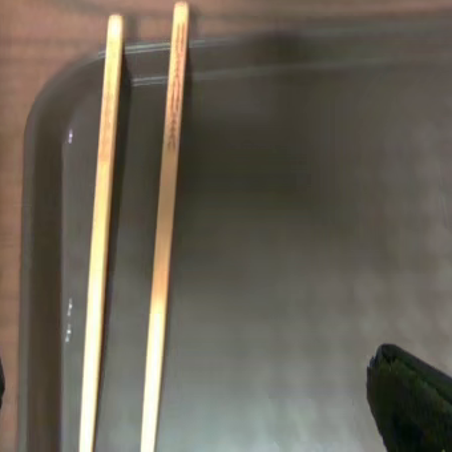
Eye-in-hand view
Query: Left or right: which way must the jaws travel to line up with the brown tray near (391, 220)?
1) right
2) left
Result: 1
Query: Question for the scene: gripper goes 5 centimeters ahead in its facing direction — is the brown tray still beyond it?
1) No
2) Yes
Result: 2
